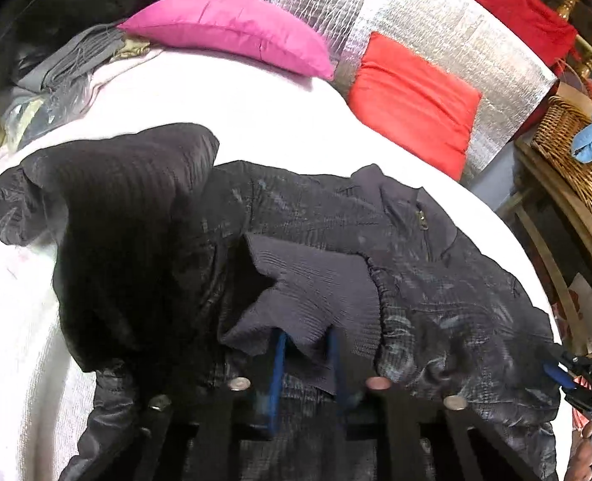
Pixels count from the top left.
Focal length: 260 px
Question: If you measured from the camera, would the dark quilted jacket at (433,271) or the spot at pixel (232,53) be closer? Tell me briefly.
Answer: Looks like the dark quilted jacket at (433,271).

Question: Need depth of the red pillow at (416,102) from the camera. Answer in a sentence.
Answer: That's 561 millimetres.

